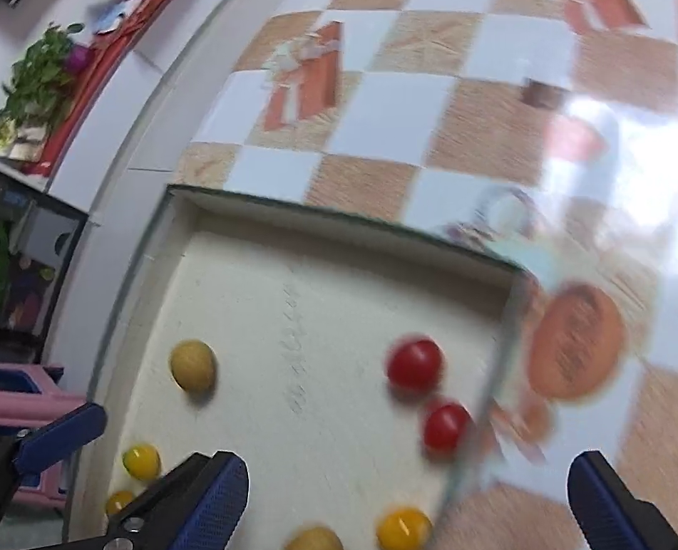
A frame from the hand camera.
Input: For this photo, is pixel <269, 260> or pixel <515, 188> closer to the camera?
Output: pixel <515, 188>
Input: Say whether pixel <321, 96> is located less than 0.1 metres from the camera that shot this. (Y/N)
Output: N
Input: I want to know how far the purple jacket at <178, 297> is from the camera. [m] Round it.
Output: The camera can't see the purple jacket from here.
Input: Give the pixel coordinates of a yellow tomato.
Output: <404, 530>
